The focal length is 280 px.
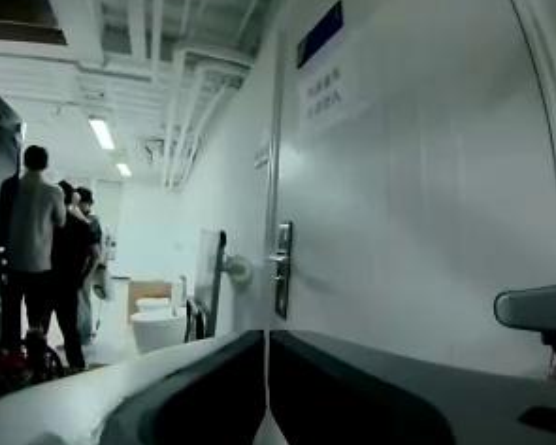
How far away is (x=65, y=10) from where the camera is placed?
117.0cm

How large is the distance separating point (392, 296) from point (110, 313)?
171.53 inches

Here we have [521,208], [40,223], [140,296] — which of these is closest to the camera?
[521,208]

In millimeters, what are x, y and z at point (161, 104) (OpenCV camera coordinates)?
(-1290, -1295, 2836)

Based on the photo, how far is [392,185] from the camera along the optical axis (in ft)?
1.864

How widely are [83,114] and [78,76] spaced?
56.9 cm

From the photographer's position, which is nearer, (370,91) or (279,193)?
(370,91)

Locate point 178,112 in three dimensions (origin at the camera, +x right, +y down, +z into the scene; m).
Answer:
(-0.961, -1.059, 2.522)

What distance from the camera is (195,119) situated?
270.0 centimetres

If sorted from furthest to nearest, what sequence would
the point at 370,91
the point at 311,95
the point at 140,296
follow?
the point at 140,296
the point at 311,95
the point at 370,91

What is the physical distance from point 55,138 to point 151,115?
1695 millimetres

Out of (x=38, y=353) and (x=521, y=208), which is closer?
(x=521, y=208)

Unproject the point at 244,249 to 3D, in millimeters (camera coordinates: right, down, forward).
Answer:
(-176, 145, 1489)

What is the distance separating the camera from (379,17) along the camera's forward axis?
0.596m

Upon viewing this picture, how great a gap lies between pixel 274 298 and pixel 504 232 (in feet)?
2.657

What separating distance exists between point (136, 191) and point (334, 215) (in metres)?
4.414

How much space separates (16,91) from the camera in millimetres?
2178

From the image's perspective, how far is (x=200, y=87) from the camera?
2015 millimetres

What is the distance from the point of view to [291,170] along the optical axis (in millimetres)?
1000

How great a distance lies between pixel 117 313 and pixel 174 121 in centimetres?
295.0

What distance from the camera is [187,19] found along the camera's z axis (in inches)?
62.30

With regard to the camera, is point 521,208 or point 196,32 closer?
point 521,208

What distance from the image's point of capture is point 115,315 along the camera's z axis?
12.218ft
